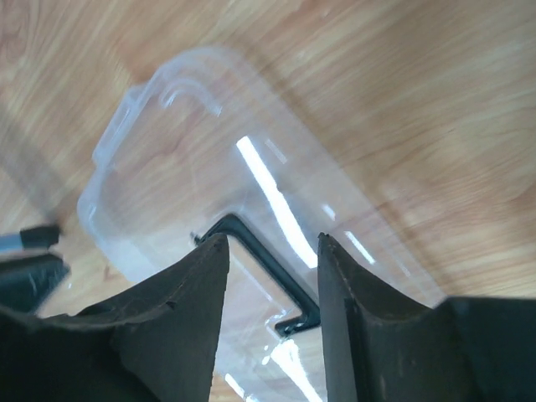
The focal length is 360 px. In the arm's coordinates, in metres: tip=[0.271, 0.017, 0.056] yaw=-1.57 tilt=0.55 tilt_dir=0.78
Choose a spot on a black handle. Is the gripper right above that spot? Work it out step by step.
Black handle: at (302, 322)
Spot straight below the gripper: (306, 196)
Gap right in the picture ≈ 0.006 m
Gap up in the picture ≈ -0.068 m
Picture right, in the arm's axes = (cos(yaw), sin(yaw)) = (cos(-1.57), sin(-1.57)) = (0.001, -1.000)
Picture up, in the arm's axes = (-sin(yaw), cos(yaw)) = (1.000, 0.001)
Move = gap right × picture right + gap up × picture up = 0.006 × (0.001, -1.000) + (-0.068) × (1.000, 0.001) = (-0.068, -0.006) m
Goal = tip + move = (0.271, 0.017) + (-0.068, -0.006) = (0.203, 0.011) m
Length of the move = √((-0.068)² + (-0.006)²) = 0.068 m
Lined up (within 0.02 m)? 0.068 ≥ 0.02, so no
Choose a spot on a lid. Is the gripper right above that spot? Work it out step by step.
Lid: at (213, 163)
Spot straight below the gripper: (306, 196)
Gap right in the picture ≈ -0.055 m
Gap up in the picture ≈ 0.009 m
Picture right, in the arm's axes = (cos(yaw), sin(yaw)) = (cos(-1.57), sin(-1.57)) = (0.001, -1.000)
Picture up, in the arm's axes = (-sin(yaw), cos(yaw)) = (1.000, 0.001)
Move = gap right × picture right + gap up × picture up = -0.055 × (0.001, -1.000) + 0.009 × (1.000, 0.001) = (0.009, 0.055) m
Goal = tip + move = (0.271, 0.017) + (0.009, 0.055) = (0.280, 0.072) m
Length of the move = √(0.009² + 0.055²) = 0.056 m
Lined up (within 0.02 m)? 0.056 ≥ 0.02, so no
